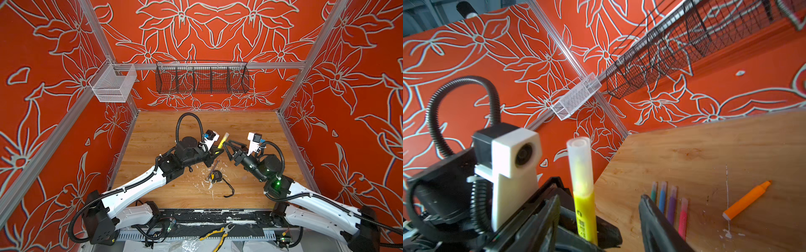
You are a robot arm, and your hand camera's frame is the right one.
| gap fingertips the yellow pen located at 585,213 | 1.7 cm |
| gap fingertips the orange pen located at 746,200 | 38.7 cm |
